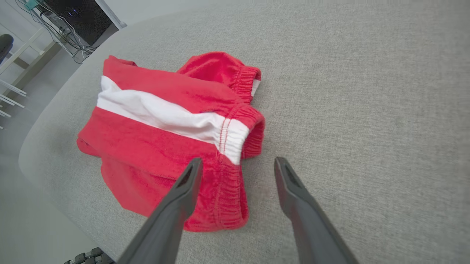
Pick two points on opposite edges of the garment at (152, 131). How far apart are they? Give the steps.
Physical size ≈ 17.0 cm
Endpoints: (89, 119), (260, 152)
Apparent size = √((260 - 89)² + (152 - 119)²) = 174 px
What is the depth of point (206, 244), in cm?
15.1
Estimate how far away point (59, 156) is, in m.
0.29
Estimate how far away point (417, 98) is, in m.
0.14
